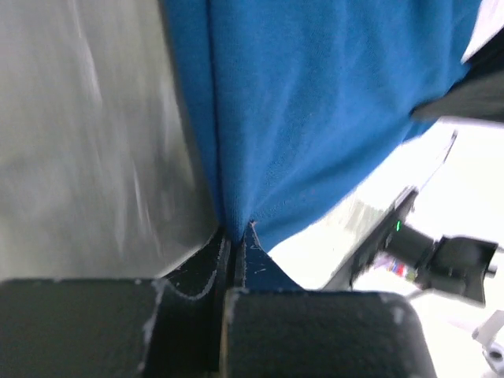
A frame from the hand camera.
the t-shirt at (x=315, y=118) side-to-side offset from the fingertips:
3.8 cm right
the t-shirt at (x=315, y=118) forward distance from tips along the gripper's axis:
4.7 cm
